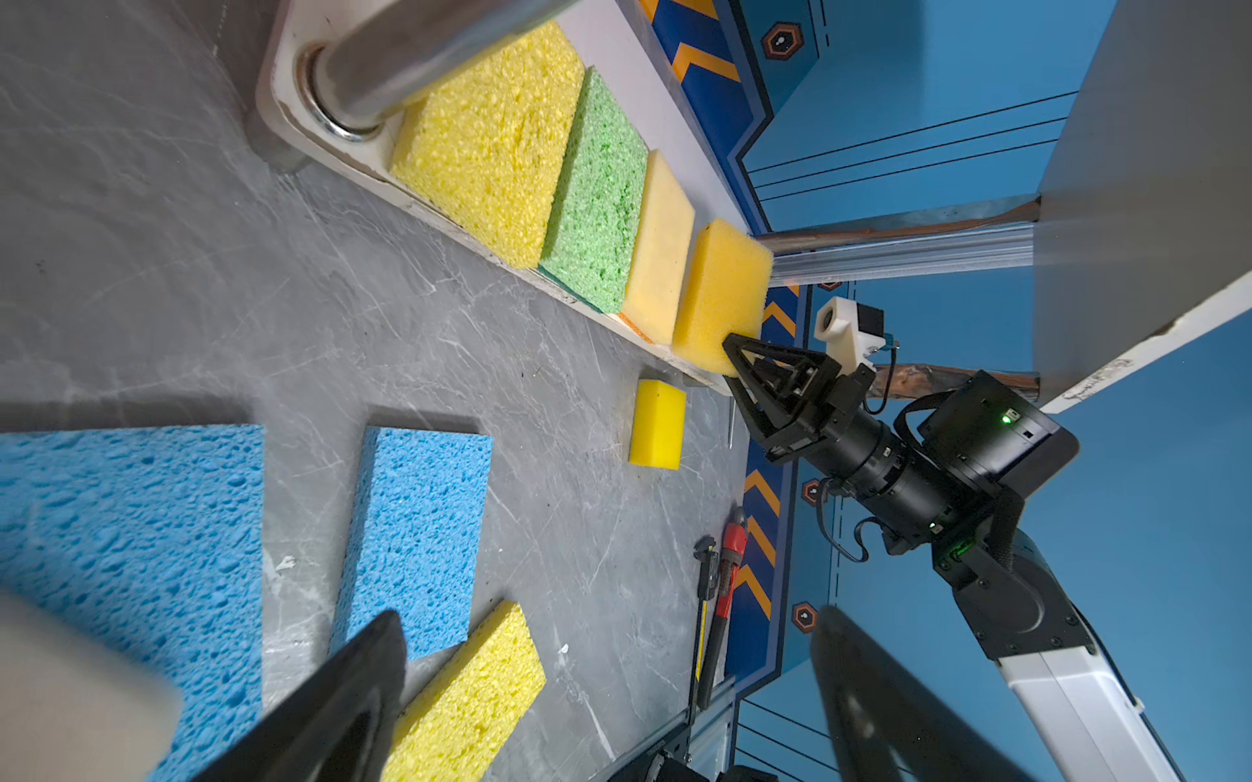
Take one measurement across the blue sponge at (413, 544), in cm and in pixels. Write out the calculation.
Real size: about 7.6 cm
Edges: (349, 536), (477, 553)
Size in pixels = sqrt((477 - 349)^2 + (553 - 536)^2) = 129 px
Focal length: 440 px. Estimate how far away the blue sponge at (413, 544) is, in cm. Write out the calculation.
Distance = focal length * real size / size in pixels = 440 * 7.6 / 129 = 25.9 cm
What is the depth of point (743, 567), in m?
0.817
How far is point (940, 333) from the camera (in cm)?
75.6
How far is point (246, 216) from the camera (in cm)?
19.1
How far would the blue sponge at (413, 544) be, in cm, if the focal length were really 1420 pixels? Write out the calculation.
Distance = focal length * real size / size in pixels = 1420 * 7.6 / 129 = 83.7 cm
